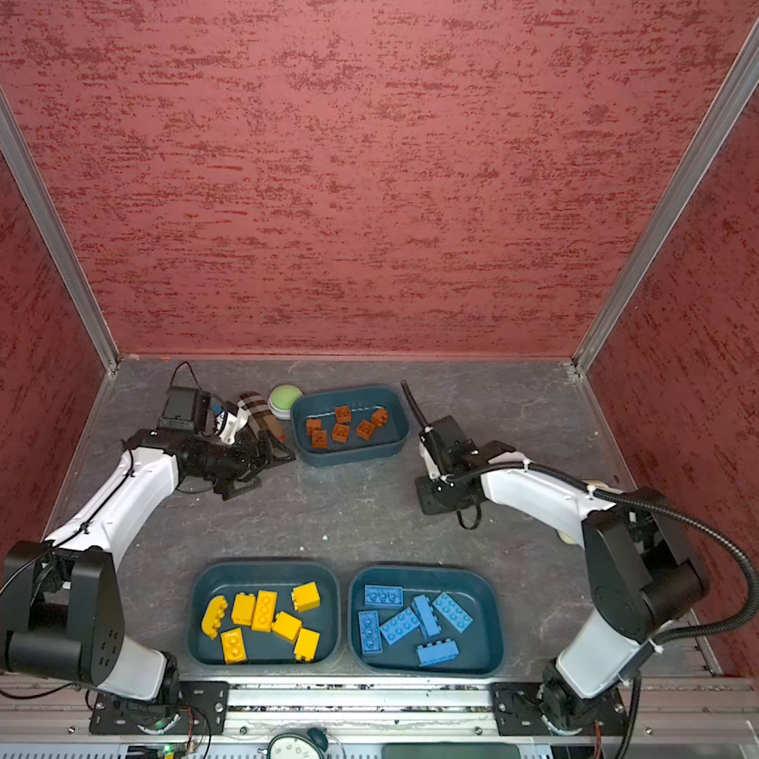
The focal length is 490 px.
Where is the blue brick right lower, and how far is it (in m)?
(445, 603), 0.852 m
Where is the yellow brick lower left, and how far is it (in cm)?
(244, 608), 82.5 cm
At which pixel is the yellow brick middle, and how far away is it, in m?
(286, 627), 0.809 m
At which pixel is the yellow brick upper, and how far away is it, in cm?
(232, 641), 80.5 cm
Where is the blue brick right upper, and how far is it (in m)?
(427, 620), 0.816 m
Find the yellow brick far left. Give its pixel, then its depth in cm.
(212, 618), 81.4 cm
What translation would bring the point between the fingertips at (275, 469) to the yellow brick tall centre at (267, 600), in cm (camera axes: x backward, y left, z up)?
0.4, 1.4, -22.7
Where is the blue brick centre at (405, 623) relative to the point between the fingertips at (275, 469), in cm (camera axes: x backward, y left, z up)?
4.0, -21.9, -25.0
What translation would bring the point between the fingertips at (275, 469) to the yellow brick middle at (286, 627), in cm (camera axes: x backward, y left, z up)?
4.9, -2.3, -25.3
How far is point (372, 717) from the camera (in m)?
0.748
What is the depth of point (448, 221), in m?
0.994
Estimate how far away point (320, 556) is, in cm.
91.7
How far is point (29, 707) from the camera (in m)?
0.768
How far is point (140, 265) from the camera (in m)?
1.077
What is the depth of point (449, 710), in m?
0.764
